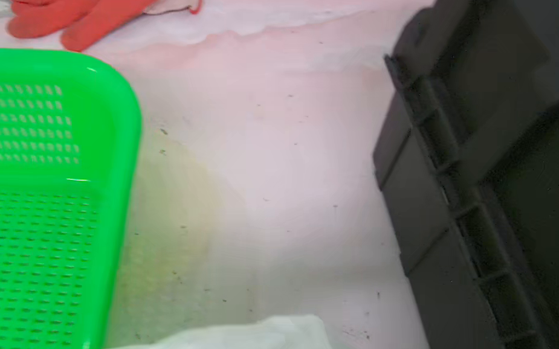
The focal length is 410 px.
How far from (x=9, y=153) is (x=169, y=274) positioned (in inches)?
6.39

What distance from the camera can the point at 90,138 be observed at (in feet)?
0.955

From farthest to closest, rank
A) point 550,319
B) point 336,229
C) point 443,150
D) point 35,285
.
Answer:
point 336,229, point 35,285, point 443,150, point 550,319

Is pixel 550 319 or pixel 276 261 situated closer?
pixel 550 319

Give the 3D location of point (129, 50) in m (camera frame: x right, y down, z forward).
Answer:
(-0.161, -0.121, 0.426)

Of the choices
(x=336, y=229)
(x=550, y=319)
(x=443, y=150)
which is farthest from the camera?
(x=336, y=229)

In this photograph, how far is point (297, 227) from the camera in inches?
12.76

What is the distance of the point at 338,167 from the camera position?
0.364 m

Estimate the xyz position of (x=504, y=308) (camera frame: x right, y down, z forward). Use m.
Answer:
(0.098, 0.058, 0.199)

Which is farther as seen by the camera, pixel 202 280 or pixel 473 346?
pixel 202 280

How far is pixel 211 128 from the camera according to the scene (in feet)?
1.229

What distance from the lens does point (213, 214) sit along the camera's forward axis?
32.1cm

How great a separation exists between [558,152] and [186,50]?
34.4 cm

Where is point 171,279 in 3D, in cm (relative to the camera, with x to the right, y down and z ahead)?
(-8.0, 7.2, 28.5)

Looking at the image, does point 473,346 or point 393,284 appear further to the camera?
point 393,284

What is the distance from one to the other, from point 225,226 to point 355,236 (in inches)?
3.93

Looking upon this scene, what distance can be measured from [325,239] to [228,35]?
244 mm

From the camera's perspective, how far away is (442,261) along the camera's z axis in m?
0.250

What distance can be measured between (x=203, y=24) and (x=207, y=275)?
280mm

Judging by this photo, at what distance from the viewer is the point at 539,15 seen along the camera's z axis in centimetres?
20.4

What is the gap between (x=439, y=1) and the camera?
26.0 cm

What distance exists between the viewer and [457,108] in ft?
0.807

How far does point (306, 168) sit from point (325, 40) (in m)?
0.160
